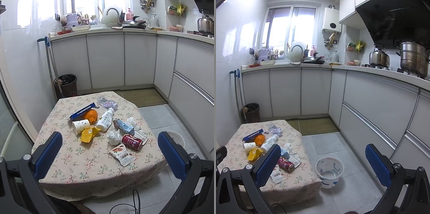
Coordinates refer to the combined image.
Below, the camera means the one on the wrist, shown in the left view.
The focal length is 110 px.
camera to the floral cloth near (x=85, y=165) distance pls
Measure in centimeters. It's roughly 40.4 cm from the lens.
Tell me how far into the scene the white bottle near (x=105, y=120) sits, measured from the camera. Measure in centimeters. Estimated at 60.0 cm.
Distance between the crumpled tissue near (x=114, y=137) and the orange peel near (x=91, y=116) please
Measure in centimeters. Just about 20.5 cm.
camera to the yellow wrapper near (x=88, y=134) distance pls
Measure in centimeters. About 50.1 cm from the camera.
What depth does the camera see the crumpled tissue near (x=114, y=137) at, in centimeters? About 46.3 cm from the camera.
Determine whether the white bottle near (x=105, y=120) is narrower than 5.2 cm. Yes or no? no
